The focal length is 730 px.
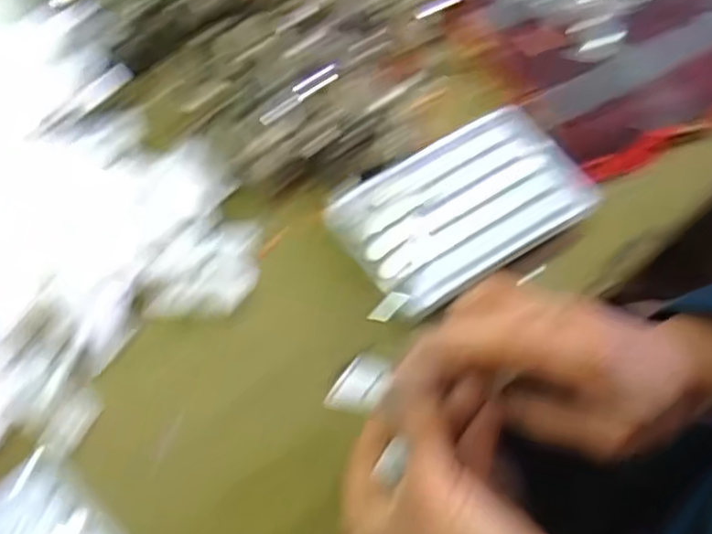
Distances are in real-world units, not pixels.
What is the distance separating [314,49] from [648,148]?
0.224m

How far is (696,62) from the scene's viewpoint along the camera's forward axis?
19.63 inches

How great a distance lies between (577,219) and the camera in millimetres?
445

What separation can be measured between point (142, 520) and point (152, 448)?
40 mm

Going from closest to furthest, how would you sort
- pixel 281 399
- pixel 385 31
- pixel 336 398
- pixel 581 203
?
1. pixel 336 398
2. pixel 281 399
3. pixel 581 203
4. pixel 385 31

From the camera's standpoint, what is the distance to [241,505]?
0.374 metres

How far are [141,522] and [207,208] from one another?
192 millimetres

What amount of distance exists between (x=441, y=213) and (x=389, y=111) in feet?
0.260

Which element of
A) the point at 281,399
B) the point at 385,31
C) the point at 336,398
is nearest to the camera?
the point at 336,398

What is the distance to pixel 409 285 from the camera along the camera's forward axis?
0.424 metres

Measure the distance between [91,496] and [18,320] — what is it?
4.24 inches

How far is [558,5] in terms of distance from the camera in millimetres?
541

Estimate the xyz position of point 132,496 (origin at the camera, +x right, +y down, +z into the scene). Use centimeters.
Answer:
(-11.8, 12.2, 37.7)

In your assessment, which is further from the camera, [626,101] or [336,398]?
[626,101]

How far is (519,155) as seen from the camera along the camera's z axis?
0.468 m

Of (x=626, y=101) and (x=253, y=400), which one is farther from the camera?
(x=626, y=101)

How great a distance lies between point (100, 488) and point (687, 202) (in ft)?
1.277

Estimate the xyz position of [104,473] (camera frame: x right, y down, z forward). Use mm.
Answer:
(-135, 111, 385)

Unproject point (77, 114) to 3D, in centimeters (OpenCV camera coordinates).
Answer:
(-18.2, -9.8, 48.7)

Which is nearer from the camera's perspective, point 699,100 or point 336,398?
point 336,398

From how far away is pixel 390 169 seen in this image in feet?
1.535

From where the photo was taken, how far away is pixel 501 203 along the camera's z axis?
1.484ft

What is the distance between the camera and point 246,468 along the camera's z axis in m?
0.386
